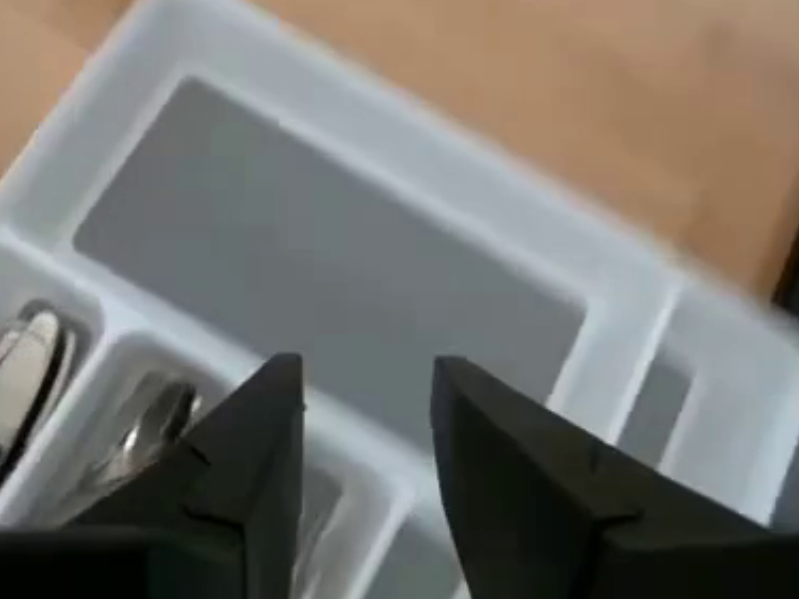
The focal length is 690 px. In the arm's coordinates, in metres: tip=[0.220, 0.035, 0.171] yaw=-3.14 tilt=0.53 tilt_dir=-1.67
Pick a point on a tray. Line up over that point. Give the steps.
Tray: pixel (337, 288)
Where the gripper would land: (309, 382)
Offset right in the picture ~ 0.012 m
Offset up in the picture ~ 0.040 m
Picture right, in the arm's axes = (cos(yaw), sin(yaw)) = (cos(-3.14), sin(-3.14)) = (-1.000, -0.002)
Picture up, in the arm's axes = (-sin(yaw), cos(yaw)) = (0.002, -1.000)
Move = offset right * picture right + offset up * picture up = 0.012 * (-1.000, -0.002) + 0.040 * (0.002, -1.000) = (-0.012, -0.040) m
Target = tip + move = (0.220, 0.035) + (-0.012, -0.040) = (0.208, -0.005) m
Length of the move = sqrt((-0.012)**2 + (-0.040)**2) = 0.042 m
Already lined up (within 0.02 m)? 0.042 >= 0.02, so no
